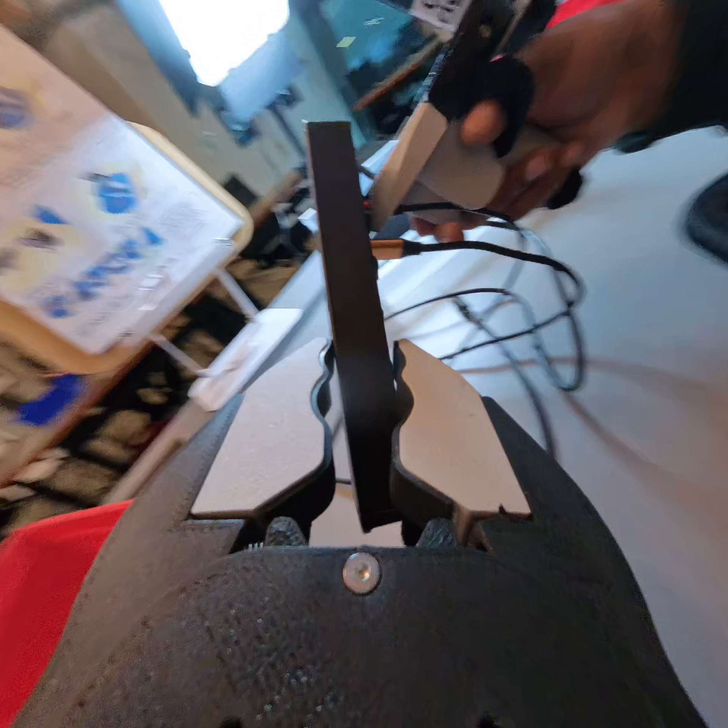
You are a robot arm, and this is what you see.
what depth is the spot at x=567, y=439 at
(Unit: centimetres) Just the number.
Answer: 18.9
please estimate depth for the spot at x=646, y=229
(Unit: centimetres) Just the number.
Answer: 25.2
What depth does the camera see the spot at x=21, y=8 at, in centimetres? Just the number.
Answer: 322.4
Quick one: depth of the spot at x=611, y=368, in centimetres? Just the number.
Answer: 20.0
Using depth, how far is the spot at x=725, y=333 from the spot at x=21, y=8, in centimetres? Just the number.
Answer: 615.0
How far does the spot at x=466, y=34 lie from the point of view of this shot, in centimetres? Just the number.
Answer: 12.8
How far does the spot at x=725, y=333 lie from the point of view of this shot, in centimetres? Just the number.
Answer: 17.7
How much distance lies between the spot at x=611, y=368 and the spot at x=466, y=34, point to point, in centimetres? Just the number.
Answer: 19.9
